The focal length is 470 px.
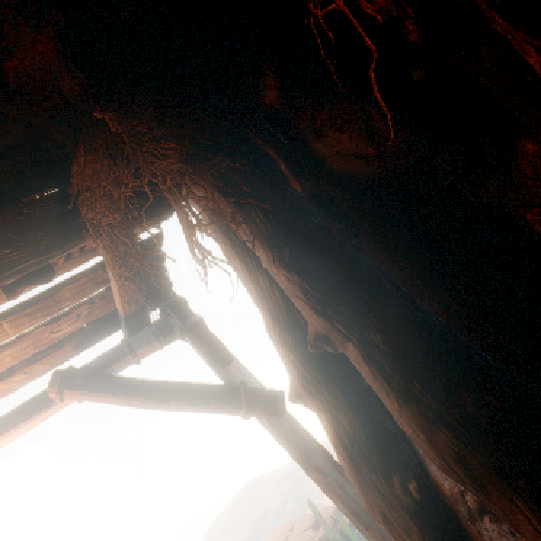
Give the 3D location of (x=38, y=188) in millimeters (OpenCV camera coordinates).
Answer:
(-1413, -497, 2628)

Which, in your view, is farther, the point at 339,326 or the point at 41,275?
the point at 41,275

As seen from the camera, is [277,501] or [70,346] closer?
[70,346]

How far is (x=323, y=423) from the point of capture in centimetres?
316

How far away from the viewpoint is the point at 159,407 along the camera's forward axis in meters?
4.43

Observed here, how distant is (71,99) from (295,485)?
93125mm

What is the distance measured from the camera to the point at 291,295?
2.32 meters

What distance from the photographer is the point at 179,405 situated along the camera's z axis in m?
4.38

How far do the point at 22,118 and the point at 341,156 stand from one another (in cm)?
166

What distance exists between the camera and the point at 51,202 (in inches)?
103

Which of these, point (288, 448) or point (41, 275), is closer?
point (41, 275)

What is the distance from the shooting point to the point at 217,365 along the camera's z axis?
187 inches

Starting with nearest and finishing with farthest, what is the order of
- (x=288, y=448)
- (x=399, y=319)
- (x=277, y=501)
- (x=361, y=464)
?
(x=399, y=319) → (x=361, y=464) → (x=288, y=448) → (x=277, y=501)

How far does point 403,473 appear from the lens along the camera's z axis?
302cm

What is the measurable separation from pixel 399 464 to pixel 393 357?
4.08 feet

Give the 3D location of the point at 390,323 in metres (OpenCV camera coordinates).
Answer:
(0.48, 0.20, 2.10)

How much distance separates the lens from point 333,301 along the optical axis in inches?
86.2

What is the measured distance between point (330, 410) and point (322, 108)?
73.7 inches

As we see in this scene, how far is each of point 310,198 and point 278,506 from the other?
8965cm

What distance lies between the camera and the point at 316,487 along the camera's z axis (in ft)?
274

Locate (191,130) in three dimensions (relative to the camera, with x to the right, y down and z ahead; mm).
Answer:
(-325, -578, 1815)

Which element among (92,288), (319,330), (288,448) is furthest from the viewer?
(288,448)

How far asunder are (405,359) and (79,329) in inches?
136
